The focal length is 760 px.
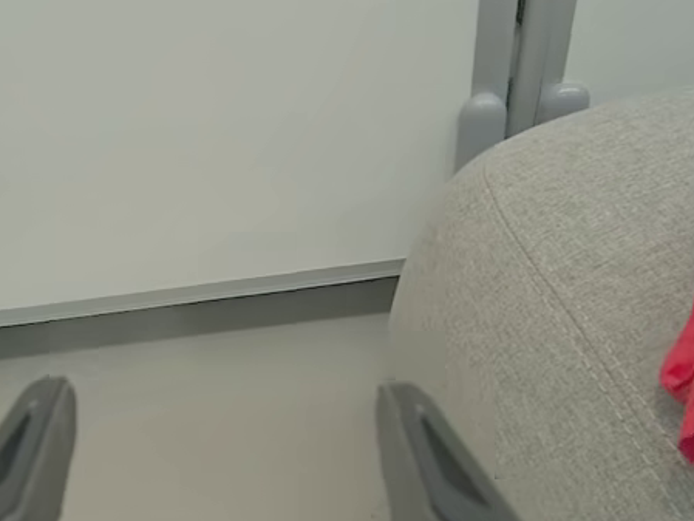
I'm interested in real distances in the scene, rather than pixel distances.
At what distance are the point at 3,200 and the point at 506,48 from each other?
0.42 metres

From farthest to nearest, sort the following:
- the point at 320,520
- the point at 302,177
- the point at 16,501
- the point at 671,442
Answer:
1. the point at 302,177
2. the point at 320,520
3. the point at 671,442
4. the point at 16,501

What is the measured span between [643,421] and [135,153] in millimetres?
467

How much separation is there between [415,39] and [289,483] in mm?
351

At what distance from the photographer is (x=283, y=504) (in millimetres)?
560

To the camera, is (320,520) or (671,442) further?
(320,520)

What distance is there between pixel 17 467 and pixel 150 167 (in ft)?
1.84

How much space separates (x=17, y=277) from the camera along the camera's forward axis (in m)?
0.65

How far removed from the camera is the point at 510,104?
65.3cm

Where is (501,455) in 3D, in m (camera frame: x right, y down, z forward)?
(0.057, 0.073, 0.291)

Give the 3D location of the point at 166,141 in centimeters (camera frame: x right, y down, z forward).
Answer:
(-14.6, -9.8, 61.2)

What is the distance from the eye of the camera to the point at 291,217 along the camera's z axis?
0.67 m

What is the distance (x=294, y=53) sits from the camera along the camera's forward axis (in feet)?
1.95

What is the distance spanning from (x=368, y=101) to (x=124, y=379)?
0.33m

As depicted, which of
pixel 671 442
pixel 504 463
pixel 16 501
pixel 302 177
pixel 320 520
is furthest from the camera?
pixel 302 177

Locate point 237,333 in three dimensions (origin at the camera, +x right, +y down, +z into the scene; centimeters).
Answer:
(-10.5, 7.0, 72.7)

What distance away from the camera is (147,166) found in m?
0.62

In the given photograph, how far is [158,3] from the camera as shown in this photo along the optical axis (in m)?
0.55

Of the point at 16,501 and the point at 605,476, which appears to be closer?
the point at 16,501

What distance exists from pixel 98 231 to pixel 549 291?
17.63 inches

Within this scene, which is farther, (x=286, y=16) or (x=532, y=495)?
(x=286, y=16)

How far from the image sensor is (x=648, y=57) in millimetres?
653

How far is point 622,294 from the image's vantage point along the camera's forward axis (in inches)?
11.36
